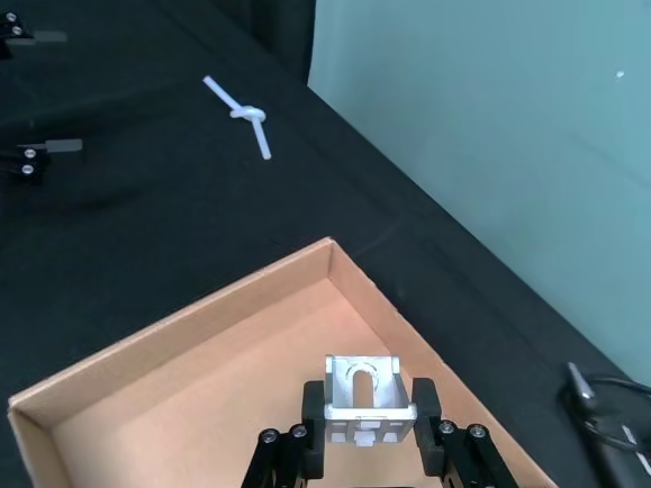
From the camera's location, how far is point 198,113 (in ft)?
1.432

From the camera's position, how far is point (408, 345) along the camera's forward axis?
0.281m

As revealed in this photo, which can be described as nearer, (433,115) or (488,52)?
(488,52)

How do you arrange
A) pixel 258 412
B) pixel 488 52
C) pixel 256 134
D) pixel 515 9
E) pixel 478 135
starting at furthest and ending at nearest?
pixel 478 135, pixel 488 52, pixel 515 9, pixel 256 134, pixel 258 412

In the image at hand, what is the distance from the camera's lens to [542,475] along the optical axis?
22.7 cm

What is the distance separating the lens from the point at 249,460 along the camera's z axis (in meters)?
0.249

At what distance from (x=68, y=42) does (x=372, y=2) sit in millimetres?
481

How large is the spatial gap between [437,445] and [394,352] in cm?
16.2

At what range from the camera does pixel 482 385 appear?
29.6 cm

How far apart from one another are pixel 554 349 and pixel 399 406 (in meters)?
0.217

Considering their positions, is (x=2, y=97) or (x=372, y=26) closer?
(x=2, y=97)

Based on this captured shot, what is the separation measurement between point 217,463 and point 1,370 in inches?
5.65

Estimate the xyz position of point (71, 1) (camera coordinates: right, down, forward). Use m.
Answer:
(-0.302, -0.288, 0.535)

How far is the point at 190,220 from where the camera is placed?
35.4 cm

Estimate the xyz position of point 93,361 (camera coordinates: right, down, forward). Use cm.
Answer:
(-12.3, 6.2, 23.4)

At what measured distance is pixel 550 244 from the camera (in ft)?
2.203

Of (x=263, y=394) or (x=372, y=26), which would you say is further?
(x=372, y=26)

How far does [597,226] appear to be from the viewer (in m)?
0.600

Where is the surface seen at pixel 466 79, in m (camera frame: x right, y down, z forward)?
(0.212, -0.249, 0.667)

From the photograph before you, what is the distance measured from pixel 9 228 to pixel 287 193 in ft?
0.689

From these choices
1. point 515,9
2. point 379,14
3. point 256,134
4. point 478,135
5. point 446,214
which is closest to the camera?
point 446,214

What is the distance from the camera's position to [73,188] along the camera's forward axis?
36.0 centimetres

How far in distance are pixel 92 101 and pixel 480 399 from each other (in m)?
0.428
